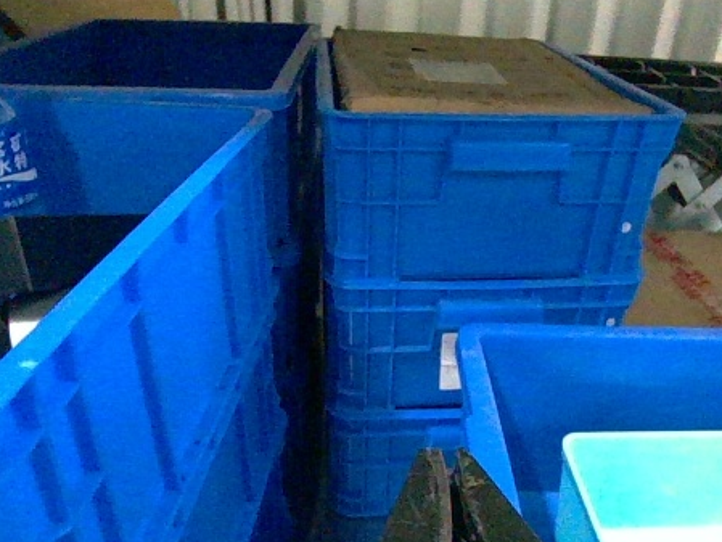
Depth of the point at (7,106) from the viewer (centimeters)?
Depth: 52.8 cm.
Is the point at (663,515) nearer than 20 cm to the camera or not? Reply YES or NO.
NO
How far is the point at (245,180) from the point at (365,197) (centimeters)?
That's roughly 13.3 cm.
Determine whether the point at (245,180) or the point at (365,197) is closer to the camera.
The point at (245,180) is in front.
